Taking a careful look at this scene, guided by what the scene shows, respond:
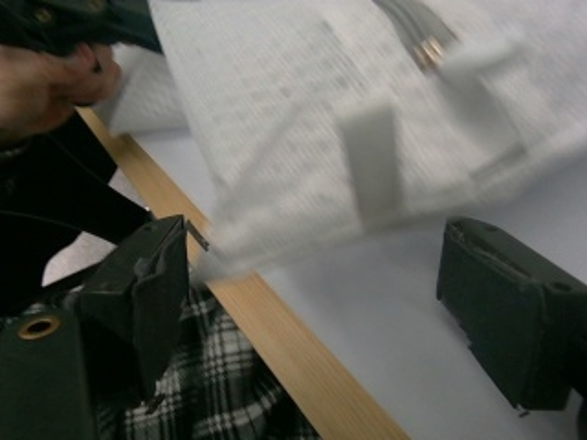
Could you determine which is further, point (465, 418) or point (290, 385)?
point (290, 385)

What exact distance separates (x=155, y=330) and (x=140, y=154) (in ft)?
0.71

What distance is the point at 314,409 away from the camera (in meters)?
0.16

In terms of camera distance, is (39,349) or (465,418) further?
(465,418)

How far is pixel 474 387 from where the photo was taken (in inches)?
5.00

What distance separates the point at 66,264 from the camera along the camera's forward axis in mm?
1394

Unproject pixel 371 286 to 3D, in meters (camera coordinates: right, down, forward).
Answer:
(0.030, 0.026, 0.154)

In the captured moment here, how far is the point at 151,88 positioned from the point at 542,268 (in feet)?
0.78

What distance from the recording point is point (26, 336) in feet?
0.20

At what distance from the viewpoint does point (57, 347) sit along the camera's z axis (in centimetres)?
6.0

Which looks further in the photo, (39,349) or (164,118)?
(164,118)

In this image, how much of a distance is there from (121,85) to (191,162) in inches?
3.04

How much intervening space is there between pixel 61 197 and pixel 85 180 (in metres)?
0.04

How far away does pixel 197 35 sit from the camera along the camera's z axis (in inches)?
6.02

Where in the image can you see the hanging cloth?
(404,110)

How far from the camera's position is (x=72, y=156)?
497 mm

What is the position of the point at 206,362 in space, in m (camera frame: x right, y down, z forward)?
(-0.053, 0.087, 0.241)

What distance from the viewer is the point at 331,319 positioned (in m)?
0.16
